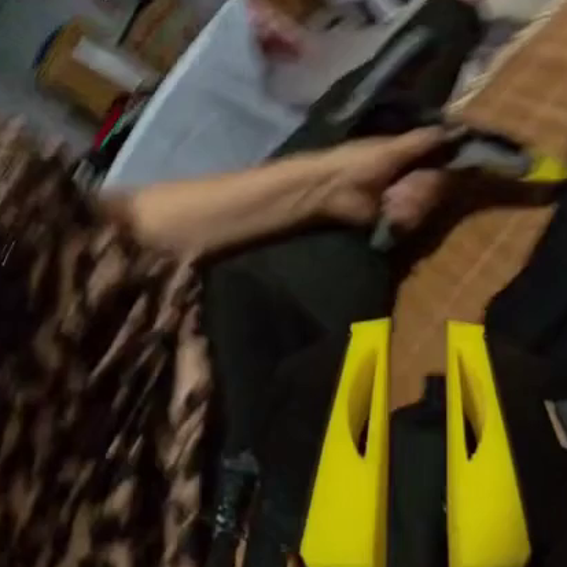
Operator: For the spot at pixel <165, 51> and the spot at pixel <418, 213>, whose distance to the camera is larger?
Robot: spot at pixel <165, 51>
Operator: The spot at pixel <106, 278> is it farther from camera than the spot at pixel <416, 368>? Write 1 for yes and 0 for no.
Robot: 0
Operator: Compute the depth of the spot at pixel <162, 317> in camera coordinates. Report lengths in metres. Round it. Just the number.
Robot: 0.26
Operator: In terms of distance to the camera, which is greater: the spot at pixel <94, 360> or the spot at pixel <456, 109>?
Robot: spot at pixel <456, 109>
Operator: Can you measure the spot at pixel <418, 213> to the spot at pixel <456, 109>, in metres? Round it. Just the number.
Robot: 0.24
